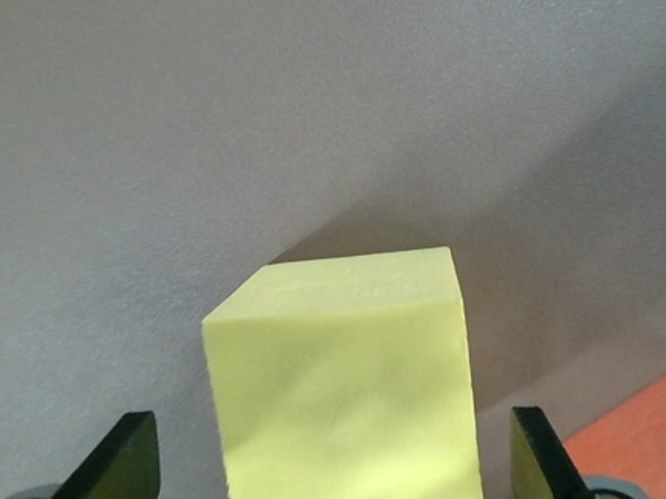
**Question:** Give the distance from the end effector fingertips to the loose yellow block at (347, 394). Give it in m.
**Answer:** 0.028 meters

